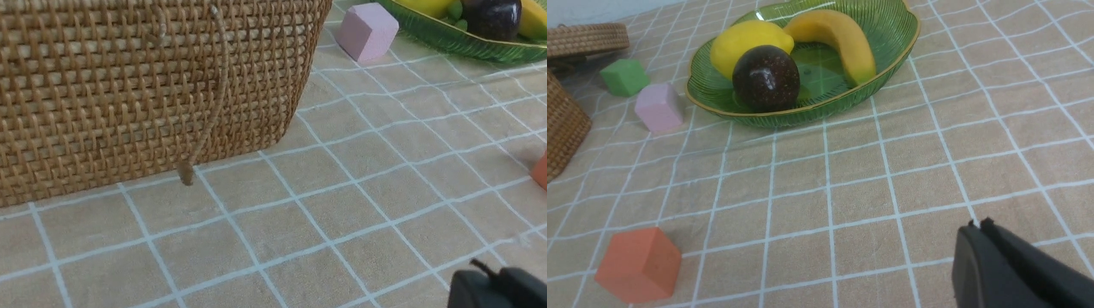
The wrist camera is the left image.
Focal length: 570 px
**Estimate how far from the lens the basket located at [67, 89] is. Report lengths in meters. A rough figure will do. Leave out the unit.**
0.27

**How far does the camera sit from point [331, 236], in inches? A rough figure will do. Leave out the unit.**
13

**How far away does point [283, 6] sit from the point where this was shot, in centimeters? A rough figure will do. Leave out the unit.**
31

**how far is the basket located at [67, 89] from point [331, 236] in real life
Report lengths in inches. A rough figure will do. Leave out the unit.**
6

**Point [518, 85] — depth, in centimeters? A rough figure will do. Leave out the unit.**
53

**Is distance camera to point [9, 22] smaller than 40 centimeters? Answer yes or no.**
yes

